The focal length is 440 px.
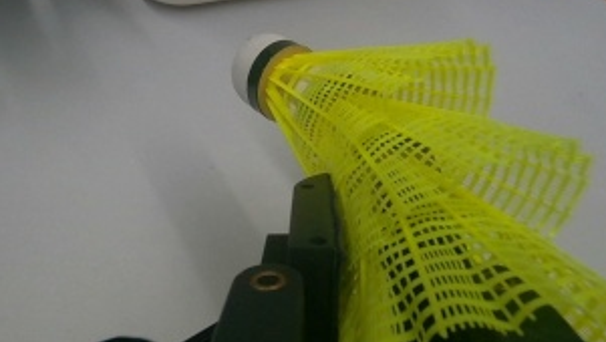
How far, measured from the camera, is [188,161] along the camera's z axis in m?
0.206

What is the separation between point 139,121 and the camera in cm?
21.9

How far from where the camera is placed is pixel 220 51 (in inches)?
10.22

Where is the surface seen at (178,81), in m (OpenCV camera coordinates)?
(-0.067, -0.048, 0.240)

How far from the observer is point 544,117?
0.819ft

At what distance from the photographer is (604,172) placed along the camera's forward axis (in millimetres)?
227

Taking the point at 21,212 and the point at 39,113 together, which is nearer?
the point at 21,212

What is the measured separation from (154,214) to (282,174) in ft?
0.194

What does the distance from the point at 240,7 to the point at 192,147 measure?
0.410ft

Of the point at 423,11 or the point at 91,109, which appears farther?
the point at 423,11

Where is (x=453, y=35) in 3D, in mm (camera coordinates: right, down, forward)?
(102, -92, 294)

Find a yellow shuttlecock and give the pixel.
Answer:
[419, 174]

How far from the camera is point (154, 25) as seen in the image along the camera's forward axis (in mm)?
269

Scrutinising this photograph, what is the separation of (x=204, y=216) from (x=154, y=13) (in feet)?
0.508

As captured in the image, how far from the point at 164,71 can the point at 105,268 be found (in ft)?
0.387

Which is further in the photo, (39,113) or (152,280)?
(39,113)

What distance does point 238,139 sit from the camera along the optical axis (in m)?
0.217

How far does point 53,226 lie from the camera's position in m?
0.179
